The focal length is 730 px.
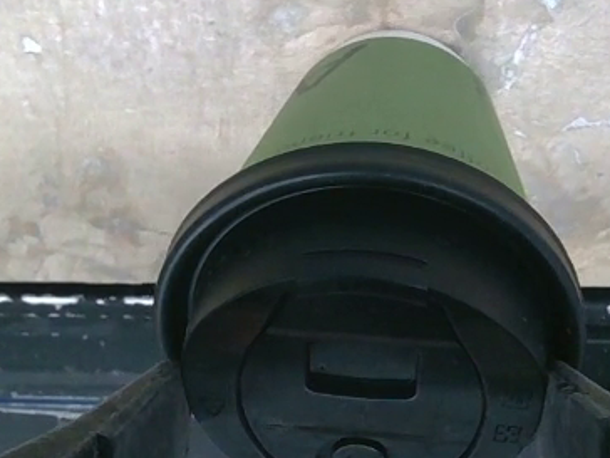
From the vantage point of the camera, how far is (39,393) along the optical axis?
33.4 centimetres

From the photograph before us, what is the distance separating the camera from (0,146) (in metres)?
0.266

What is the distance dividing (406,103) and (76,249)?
17.3cm

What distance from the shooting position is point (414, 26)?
223mm

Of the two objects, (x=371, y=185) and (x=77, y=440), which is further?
(x=371, y=185)

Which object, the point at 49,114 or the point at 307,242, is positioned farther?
the point at 49,114

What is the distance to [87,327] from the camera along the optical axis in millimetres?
309

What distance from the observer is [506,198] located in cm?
12.7

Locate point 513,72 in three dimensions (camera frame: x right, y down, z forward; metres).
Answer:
(0.065, -0.048, 0.227)

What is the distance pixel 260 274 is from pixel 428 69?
0.305 ft

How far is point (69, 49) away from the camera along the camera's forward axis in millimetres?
241

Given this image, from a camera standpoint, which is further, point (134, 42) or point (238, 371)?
point (134, 42)

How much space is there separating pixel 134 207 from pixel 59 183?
27 mm

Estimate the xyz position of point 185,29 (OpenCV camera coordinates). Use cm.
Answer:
(-3.6, -6.0, 23.3)

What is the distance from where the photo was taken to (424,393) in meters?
0.130

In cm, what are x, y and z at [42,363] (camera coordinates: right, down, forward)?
(-11.4, 5.9, 32.4)

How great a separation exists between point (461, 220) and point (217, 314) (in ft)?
0.151

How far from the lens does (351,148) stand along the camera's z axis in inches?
5.14

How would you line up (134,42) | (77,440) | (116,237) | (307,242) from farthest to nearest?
(116,237) > (134,42) > (307,242) > (77,440)

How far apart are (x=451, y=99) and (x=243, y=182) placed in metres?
0.064

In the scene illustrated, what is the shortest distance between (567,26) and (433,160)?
0.114 metres

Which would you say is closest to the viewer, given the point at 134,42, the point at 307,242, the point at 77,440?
the point at 77,440

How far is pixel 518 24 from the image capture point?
0.716ft
